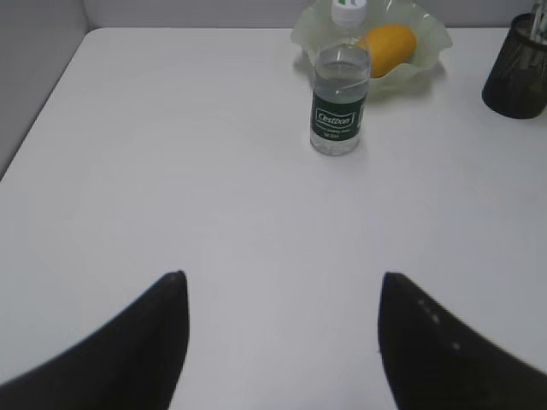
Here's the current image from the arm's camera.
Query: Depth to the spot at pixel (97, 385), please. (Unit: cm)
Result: About 6.8 cm.
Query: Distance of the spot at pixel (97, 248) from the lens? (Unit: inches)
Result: That's 15.7 in.
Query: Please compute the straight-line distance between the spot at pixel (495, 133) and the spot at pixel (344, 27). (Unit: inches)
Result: Close to 9.9 in.
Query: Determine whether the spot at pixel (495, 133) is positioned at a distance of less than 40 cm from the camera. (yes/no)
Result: no
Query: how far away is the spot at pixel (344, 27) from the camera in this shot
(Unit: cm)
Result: It's about 38.5 cm away.
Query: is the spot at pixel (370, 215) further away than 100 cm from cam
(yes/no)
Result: no
